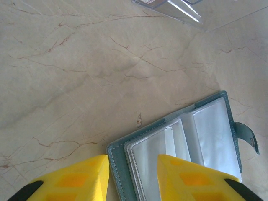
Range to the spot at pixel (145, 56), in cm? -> 14.0
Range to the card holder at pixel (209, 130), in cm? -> 16.3
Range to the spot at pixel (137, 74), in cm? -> 13.5
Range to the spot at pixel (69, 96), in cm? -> 10.7
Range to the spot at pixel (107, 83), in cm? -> 12.1
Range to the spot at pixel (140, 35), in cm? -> 13.8
